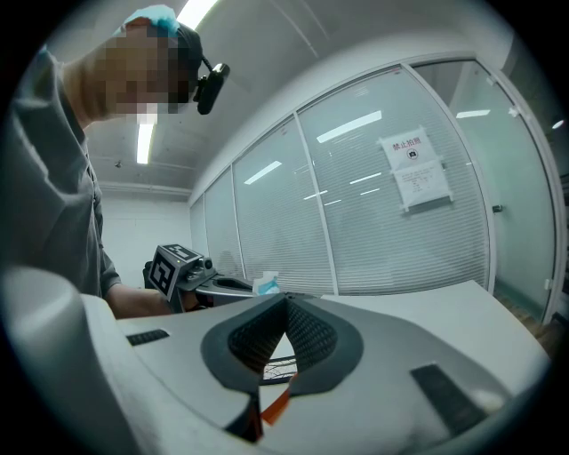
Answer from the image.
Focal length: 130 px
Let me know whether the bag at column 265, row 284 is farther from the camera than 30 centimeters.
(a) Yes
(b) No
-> (b)
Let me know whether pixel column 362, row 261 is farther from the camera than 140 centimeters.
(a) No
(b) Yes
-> (a)
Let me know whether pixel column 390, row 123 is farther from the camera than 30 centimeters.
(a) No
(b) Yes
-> (b)
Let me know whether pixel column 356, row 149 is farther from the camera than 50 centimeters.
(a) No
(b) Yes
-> (b)
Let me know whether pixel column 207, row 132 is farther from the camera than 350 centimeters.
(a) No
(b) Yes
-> (a)
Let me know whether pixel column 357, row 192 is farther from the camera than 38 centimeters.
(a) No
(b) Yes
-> (b)
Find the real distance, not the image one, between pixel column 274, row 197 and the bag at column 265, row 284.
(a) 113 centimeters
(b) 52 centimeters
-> (a)
